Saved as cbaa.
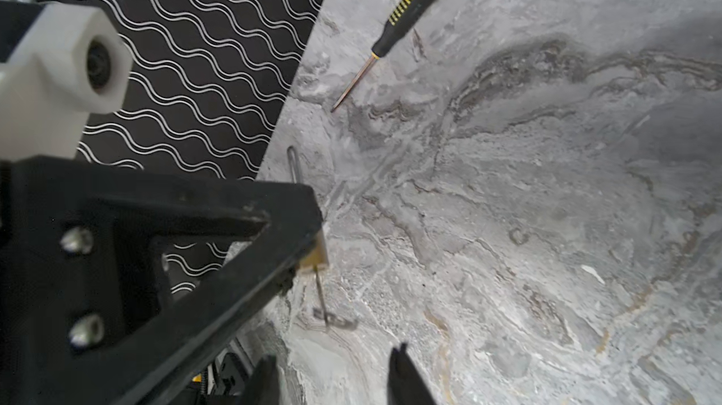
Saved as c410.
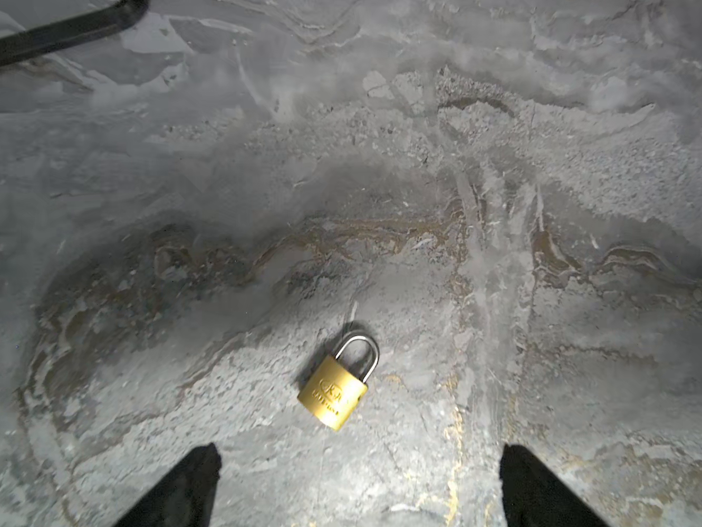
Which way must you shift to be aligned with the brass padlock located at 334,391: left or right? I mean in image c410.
Aligning the TCP with the brass padlock located at 334,391 requires a shift to the left.
